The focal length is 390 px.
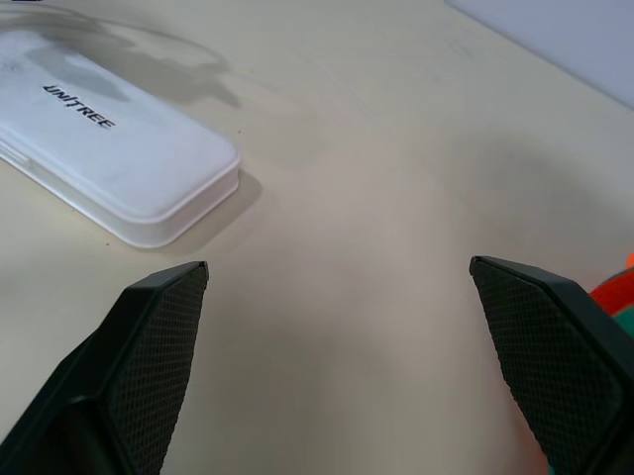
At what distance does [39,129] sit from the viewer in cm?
20.2

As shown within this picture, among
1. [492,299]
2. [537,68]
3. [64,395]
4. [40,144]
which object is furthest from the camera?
[537,68]

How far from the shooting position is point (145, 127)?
8.74 inches

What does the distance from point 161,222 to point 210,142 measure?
0.060 m

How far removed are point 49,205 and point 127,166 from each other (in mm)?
52

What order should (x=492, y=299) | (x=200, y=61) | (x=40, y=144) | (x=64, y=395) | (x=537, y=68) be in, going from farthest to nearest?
(x=537, y=68) > (x=200, y=61) > (x=40, y=144) > (x=492, y=299) > (x=64, y=395)

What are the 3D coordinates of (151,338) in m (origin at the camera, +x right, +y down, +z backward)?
(-0.028, 0.018, -0.068)

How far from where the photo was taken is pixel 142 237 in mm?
200

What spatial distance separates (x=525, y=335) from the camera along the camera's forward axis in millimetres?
77

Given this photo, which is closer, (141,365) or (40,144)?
(141,365)

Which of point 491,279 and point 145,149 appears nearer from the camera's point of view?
point 491,279

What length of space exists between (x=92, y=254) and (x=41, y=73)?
118 millimetres

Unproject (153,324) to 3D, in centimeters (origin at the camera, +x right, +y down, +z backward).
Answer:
(-2.8, 1.5, -6.8)

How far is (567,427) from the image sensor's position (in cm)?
6.5

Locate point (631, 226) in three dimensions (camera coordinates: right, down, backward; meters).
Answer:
(0.248, -0.009, -0.299)

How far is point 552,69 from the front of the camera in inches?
18.96

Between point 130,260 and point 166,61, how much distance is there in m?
0.192

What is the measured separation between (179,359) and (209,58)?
0.313 metres

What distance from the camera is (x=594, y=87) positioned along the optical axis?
47.7cm

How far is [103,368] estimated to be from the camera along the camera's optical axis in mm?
59

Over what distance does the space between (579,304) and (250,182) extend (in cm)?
21.3

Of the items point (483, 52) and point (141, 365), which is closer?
point (141, 365)

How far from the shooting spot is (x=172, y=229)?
0.205m
